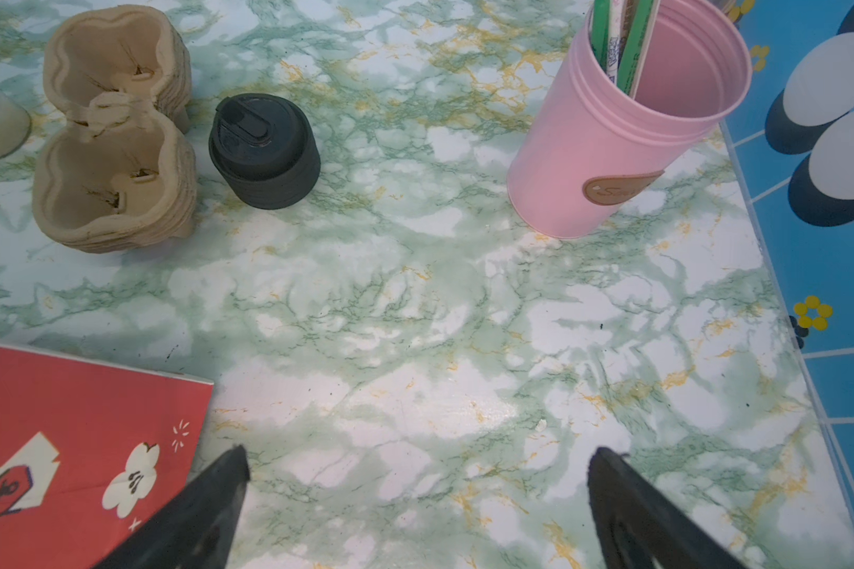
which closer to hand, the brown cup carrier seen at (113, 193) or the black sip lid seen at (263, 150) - the black sip lid
